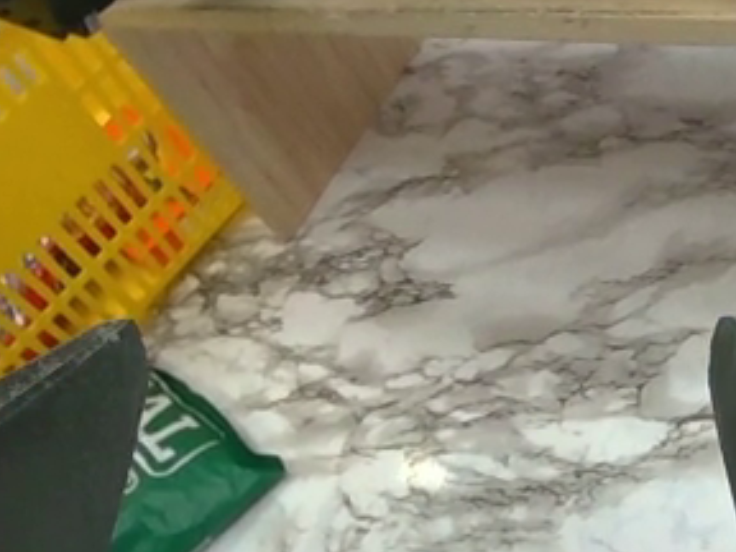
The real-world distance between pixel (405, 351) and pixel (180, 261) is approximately 8.2in.
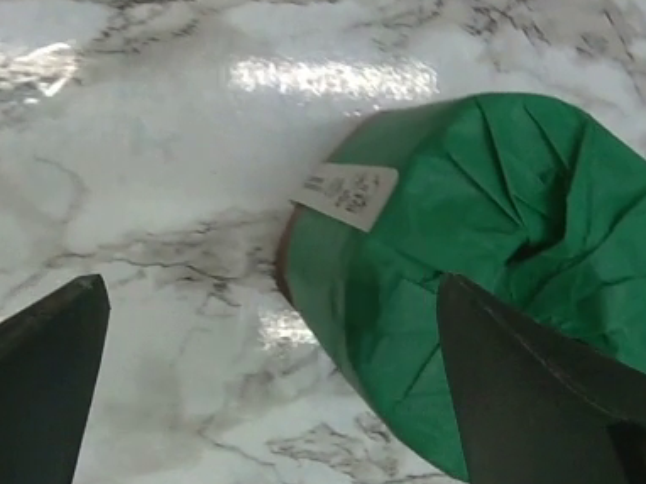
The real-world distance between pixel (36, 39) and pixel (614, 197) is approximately 8.6in.
